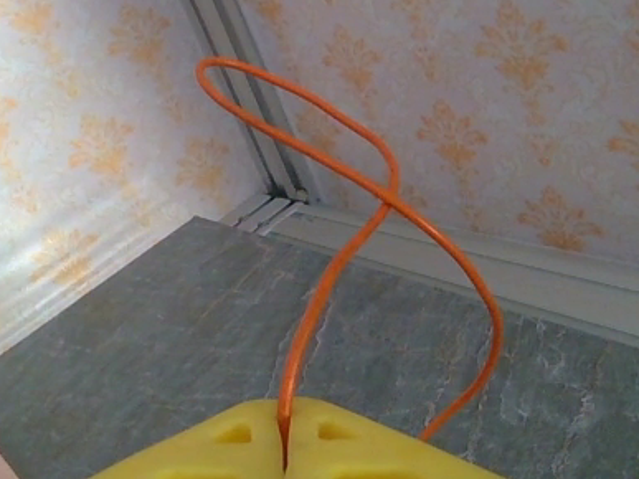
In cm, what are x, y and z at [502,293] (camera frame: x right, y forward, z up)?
(10.5, 38.0, -3.0)

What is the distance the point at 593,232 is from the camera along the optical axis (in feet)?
1.344

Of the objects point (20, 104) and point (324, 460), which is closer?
point (324, 460)

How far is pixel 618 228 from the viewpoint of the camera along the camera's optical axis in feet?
1.297

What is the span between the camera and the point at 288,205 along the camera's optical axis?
22.54 inches

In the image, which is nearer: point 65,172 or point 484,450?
point 484,450

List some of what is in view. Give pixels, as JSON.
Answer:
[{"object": "orange cable", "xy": [321, 118]}]

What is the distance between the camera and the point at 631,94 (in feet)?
1.107

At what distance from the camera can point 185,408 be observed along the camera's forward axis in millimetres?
357

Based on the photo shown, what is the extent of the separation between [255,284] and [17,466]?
0.176m

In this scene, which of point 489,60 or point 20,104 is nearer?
point 489,60

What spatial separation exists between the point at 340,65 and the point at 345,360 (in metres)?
0.241

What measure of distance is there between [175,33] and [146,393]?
30.5 cm

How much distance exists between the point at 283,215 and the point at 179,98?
0.135 metres

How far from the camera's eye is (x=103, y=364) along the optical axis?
0.422m

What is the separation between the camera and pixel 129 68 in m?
0.511

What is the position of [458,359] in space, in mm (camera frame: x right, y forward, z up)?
(66, 318, -57)

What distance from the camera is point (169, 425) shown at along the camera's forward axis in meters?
0.350
